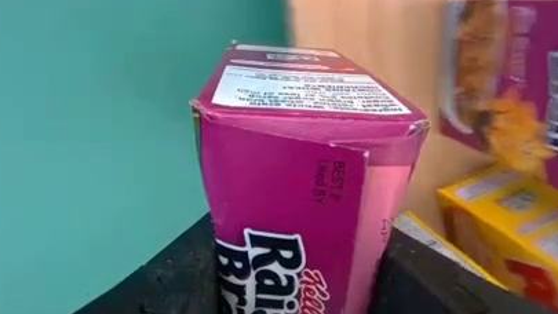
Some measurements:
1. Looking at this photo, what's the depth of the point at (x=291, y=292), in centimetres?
8cm.
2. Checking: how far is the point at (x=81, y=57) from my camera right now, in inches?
9in.
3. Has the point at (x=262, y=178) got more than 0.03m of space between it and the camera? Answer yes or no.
Yes.
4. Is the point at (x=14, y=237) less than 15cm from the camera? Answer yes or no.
No.
